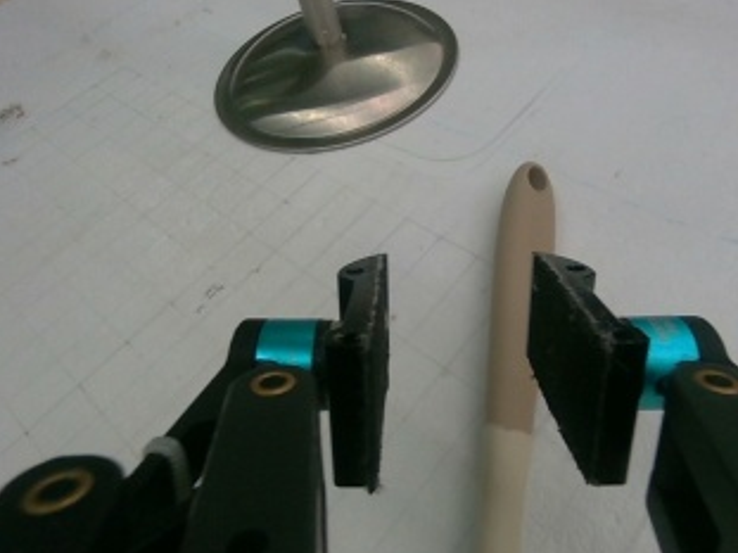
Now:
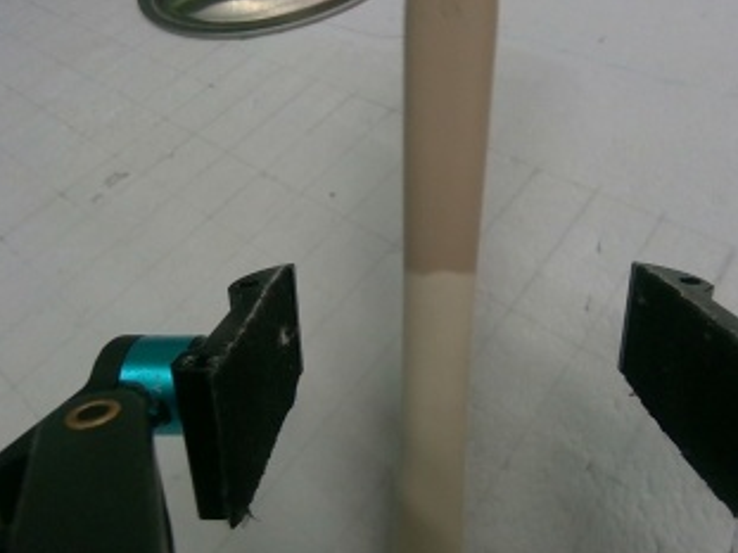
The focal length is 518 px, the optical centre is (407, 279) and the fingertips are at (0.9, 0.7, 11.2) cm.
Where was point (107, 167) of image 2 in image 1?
[206, 279]
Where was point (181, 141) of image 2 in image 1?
[265, 257]
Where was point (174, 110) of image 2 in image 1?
[256, 225]
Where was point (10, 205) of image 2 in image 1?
[130, 311]
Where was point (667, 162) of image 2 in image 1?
[667, 302]
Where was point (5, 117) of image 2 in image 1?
[115, 223]
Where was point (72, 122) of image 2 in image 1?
[171, 231]
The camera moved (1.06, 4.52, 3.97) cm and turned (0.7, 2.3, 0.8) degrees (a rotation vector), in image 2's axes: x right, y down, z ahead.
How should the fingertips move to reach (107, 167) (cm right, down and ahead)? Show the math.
Match in image 1: (206, 279)
Lens distortion: small
With the camera's turn undone = (206, 279) rotated by (-0.7, -2.3, -0.8) degrees = (182, 288)
Shift in y = 288 - 167 = 121 px
Pixels from centre = 288 - 279 = 9 px
Depth = (focal length * move down - pixels from centre * move ahead) / shift = (518 * 4.52 - 9 * 3.97) / 121 = (2341.36 - 35.73) / 121 = 2305.63 / 121 = 19.1 cm
Right of the camera = (x - centre x) * depth / focal length = (107 - 407) * 19.1 / 518 = -11.1 cm
Down from the camera = (y - centre y) * depth / focal length = (167 - 279) * 19.1 / 518 = -4.1 cm
Offset = (right, down, depth) - fingertips = (-11.1, -4.1, 19.1) - (0.9, 0.7, 11.2) = (-12.0, -4.8, 7.9) cm
Between the fingers? no
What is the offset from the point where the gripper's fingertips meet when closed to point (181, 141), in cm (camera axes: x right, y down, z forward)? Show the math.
Match in image 1: (265, 257)
Lens distortion: small
With the camera's turn undone = (265, 257) rotated by (-0.7, -2.3, -0.8) degrees = (242, 265)
Shift in y = 265 - 141 = 124 px
Pixels from centre = 265 - 279 = -14 px
Depth = (focal length * move down - pixels from centre * move ahead) / shift = (518 * 4.52 - (-14) * 3.97) / 124 = (2341.36 - (-55.58)) / 124 = 2396.94 / 124 = 19.3 cm
Right of the camera = (x - centre x) * depth / focal length = (181 - 407) * 19.3 / 518 = -8.4 cm
Down from the camera = (y - centre y) * depth / focal length = (141 - 279) * 19.3 / 518 = -5.1 cm
Offset = (right, down, depth) - fingertips = (-8.4, -5.1, 19.3) - (0.9, 0.7, 11.2) = (-9.3, -5.8, 8.1) cm
Between the fingers? no
